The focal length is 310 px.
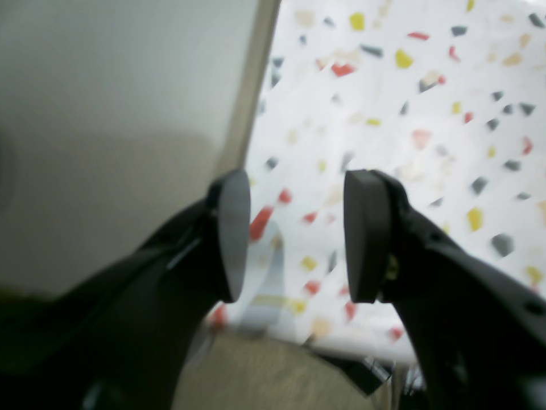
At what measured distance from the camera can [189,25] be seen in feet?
0.662

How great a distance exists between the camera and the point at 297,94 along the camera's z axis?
186 mm

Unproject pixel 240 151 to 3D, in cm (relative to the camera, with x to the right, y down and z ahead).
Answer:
(-1.9, -3.3, 19.5)

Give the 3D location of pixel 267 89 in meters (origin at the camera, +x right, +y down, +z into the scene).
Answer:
(-0.003, -0.067, 0.183)

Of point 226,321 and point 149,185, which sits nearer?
point 226,321

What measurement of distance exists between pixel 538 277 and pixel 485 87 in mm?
126

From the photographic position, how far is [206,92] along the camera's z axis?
199mm

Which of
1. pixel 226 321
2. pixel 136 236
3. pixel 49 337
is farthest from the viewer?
pixel 136 236

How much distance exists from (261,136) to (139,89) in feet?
0.278

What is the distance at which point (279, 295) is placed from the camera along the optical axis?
17.2 cm

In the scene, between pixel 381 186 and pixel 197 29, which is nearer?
pixel 381 186

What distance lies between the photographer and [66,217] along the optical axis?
0.198 metres

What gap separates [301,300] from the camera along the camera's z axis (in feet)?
0.562

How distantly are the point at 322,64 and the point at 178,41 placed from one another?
91mm

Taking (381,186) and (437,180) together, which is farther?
(437,180)

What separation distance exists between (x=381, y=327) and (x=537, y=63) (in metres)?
0.197

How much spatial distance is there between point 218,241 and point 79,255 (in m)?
0.147

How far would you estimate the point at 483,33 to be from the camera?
0.188 meters

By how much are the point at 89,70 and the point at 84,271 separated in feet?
0.405

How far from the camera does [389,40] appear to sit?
19.1cm

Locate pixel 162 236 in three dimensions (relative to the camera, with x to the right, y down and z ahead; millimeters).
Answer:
(-30, 9, 88)

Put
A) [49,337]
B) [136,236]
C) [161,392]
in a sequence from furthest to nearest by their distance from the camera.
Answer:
[136,236], [161,392], [49,337]

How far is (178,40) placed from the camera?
0.201 meters
